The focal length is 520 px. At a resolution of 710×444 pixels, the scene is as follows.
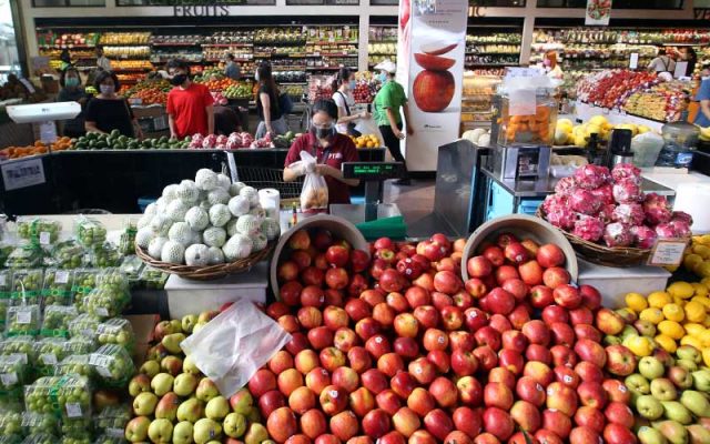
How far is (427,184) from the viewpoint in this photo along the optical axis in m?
7.63

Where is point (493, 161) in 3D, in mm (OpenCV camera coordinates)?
(1169, -512, 4418)

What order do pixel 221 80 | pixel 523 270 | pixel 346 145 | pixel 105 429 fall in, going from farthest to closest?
pixel 221 80, pixel 346 145, pixel 523 270, pixel 105 429

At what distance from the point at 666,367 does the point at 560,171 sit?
2.33 m

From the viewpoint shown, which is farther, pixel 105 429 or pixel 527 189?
pixel 527 189

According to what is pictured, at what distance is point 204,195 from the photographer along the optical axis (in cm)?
216

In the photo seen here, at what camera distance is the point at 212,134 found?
5648mm

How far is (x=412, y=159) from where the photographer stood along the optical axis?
303 inches

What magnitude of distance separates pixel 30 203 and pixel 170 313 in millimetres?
3438

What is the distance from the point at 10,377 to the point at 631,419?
6.78 feet

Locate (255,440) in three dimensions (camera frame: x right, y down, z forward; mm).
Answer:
(-316, 693, 1659)

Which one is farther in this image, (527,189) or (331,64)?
(331,64)

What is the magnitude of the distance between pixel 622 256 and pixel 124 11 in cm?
1310

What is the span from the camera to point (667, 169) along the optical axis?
4.30 m

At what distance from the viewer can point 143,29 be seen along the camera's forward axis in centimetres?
1295

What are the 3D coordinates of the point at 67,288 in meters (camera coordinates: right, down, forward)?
(-1.24, 0.28, 2.24)

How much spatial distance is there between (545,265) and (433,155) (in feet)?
18.6

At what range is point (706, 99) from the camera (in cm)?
660

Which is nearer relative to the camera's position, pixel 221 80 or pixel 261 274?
pixel 261 274

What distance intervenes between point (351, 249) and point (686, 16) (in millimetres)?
14633

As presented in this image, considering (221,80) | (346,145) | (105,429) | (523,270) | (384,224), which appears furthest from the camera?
(221,80)

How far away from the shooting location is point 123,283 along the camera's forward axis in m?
2.18

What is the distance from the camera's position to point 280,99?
7277 mm
